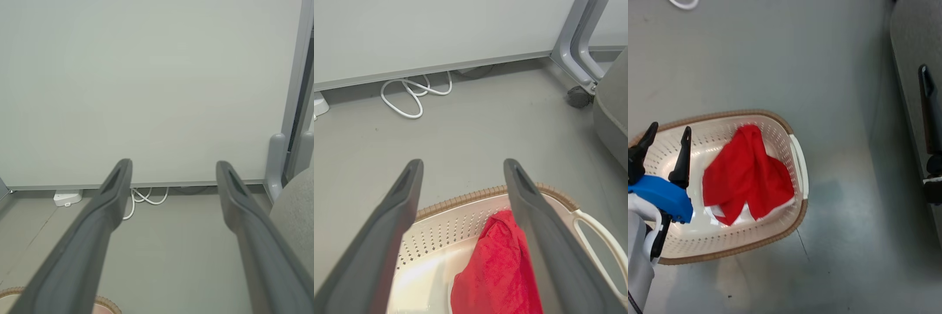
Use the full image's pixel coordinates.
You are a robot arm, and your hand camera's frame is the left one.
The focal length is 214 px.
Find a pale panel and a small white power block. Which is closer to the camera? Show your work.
Pale panel: pixel (116, 87), depth ≈ 54.2 cm
Small white power block: pixel (68, 198), depth ≈ 77.5 cm
Comparison: 54.2 < 77.5
Closer: pale panel
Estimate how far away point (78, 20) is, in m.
0.462
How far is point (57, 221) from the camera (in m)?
0.718
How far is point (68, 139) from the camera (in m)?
0.642
